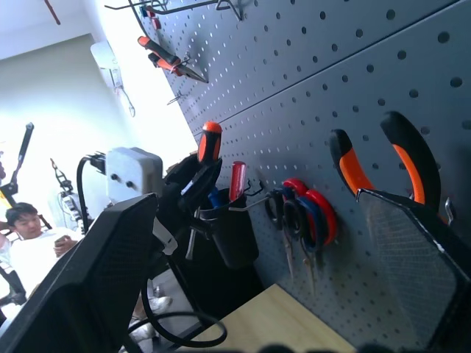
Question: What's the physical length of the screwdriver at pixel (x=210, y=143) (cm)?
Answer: I make the screwdriver at pixel (x=210, y=143) about 4.9 cm.

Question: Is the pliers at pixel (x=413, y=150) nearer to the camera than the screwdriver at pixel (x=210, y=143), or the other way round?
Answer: The pliers is closer to the camera.

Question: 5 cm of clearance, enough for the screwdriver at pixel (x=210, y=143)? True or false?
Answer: true

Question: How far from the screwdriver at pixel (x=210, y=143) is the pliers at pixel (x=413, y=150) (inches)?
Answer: About 8.4 in.

